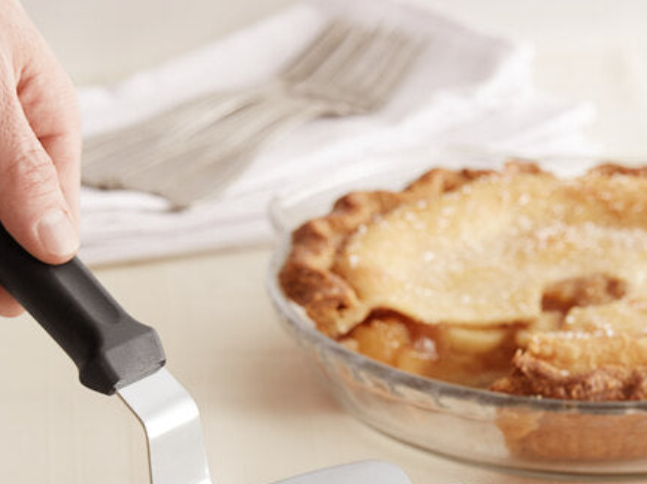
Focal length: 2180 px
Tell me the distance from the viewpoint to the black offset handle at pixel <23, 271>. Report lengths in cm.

Approx. 67.7 centimetres.

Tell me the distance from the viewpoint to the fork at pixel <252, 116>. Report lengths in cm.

Approx. 100.2 centimetres.

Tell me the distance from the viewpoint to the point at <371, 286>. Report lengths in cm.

Approx. 78.4 centimetres.

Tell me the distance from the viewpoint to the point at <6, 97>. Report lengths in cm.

Approx. 71.8 centimetres.

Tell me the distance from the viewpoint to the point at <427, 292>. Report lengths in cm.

Approx. 79.0 centimetres.

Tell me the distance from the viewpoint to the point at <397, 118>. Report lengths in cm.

Approx. 99.2 centimetres.

